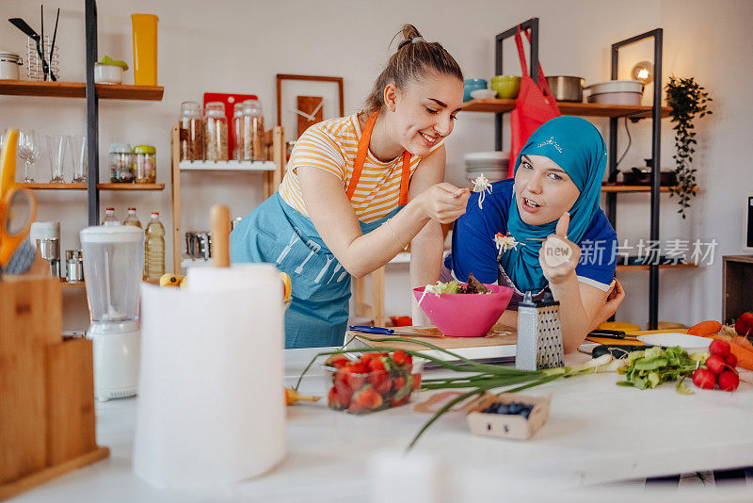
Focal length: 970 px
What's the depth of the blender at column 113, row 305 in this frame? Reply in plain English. Estimated at 1.74 m.
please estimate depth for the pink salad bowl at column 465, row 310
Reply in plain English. The depth is 2.13 m.
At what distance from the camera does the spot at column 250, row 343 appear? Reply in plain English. Roughly 1.42 m from the viewpoint.
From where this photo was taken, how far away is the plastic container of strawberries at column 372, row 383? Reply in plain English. I'd say 1.64 m.
